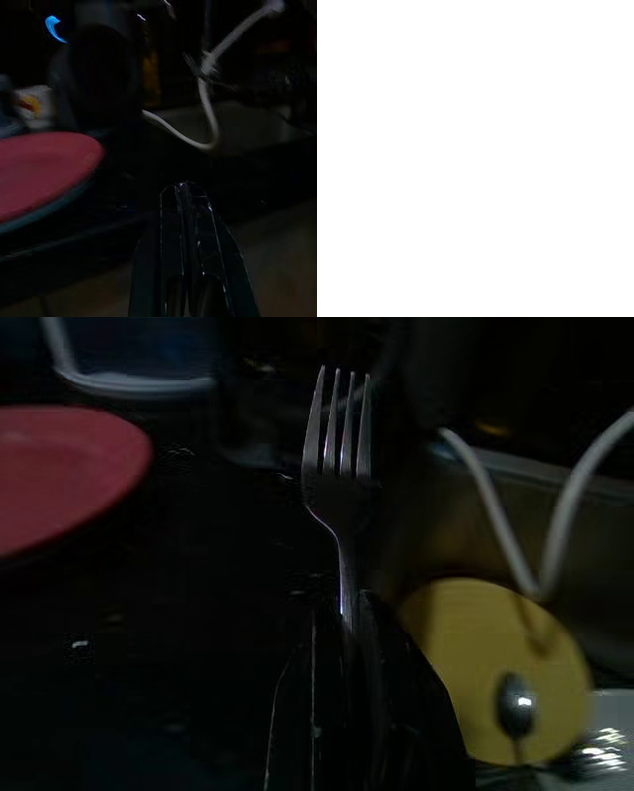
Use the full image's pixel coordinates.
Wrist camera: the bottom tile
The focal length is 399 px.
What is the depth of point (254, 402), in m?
0.33
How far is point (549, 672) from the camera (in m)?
0.43
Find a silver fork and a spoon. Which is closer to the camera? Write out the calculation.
Silver fork: pixel (346, 453), depth ≈ 14.0 cm
Spoon: pixel (515, 699), depth ≈ 40.6 cm
Compare the depths: 14.0 < 40.6
Answer: silver fork
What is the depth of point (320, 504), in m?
0.13
